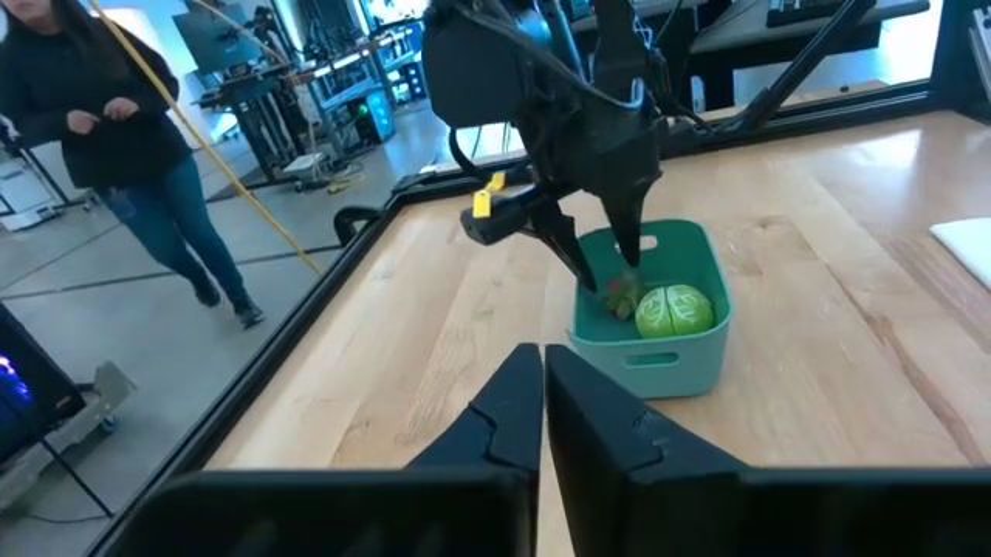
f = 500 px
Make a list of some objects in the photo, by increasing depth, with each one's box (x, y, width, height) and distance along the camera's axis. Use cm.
- green plastic bin: [570, 220, 162, 179]; 41.3 cm
- black computer tower: [0, 303, 85, 164]; 174.2 cm
- black computer monitor: [173, 6, 89, 68]; 362.8 cm
- black computer tower: [347, 90, 48, 55]; 460.3 cm

